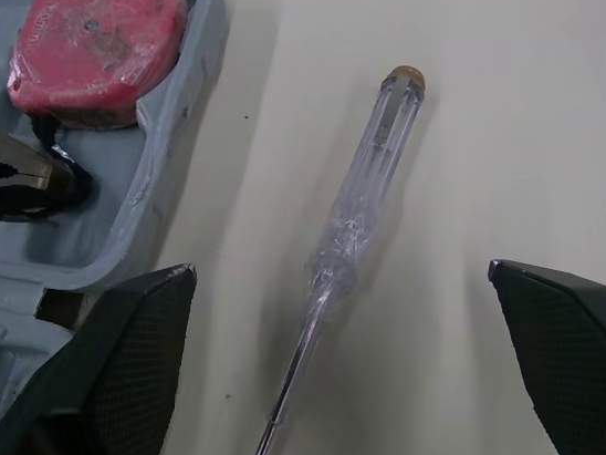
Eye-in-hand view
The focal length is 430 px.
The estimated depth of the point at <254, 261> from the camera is 12 cm.
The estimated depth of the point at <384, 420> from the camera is 10 cm.
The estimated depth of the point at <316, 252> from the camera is 12 cm.
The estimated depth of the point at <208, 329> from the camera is 12 cm.
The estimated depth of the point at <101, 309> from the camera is 7 cm.
